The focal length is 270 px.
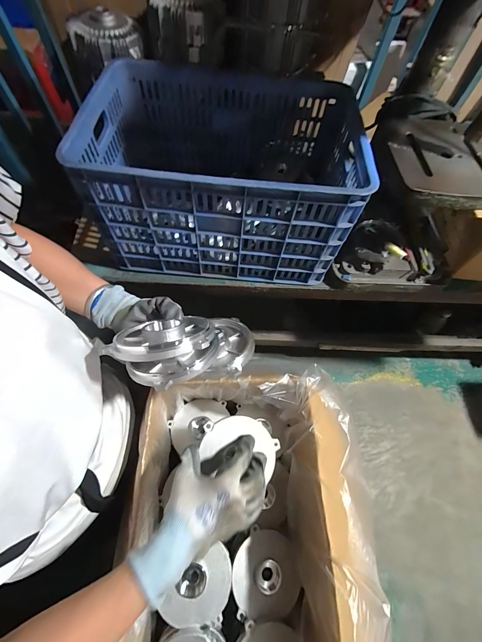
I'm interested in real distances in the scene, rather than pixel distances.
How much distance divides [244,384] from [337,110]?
75.4cm

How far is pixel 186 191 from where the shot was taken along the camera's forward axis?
51.8 cm

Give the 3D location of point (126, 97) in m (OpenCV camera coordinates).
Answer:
(-0.301, -0.586, 0.710)

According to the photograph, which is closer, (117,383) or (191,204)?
(117,383)

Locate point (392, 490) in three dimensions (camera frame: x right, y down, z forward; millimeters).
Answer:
(646, 724, 1156)

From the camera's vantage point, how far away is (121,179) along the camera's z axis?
500 mm

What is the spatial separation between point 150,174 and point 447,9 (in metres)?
0.659

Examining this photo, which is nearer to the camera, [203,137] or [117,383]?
[117,383]

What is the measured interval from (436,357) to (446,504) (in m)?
0.677

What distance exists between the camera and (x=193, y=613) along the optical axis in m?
0.389

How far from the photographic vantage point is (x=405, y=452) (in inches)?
48.63

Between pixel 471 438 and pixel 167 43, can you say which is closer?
pixel 167 43

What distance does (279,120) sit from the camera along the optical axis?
743mm

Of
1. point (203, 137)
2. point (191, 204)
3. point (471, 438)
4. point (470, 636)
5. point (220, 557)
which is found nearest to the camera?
point (220, 557)

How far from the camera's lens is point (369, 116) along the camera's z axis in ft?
3.443

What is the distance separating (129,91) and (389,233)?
0.787 metres

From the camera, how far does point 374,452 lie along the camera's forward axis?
1.215 m

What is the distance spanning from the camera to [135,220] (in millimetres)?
587

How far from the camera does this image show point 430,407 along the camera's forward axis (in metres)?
1.312

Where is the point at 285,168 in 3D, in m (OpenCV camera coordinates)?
(0.133, -0.456, 0.808)

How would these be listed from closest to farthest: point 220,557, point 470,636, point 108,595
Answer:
1. point 108,595
2. point 220,557
3. point 470,636

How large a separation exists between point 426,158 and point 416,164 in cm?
4.1

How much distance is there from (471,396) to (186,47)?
180.9cm
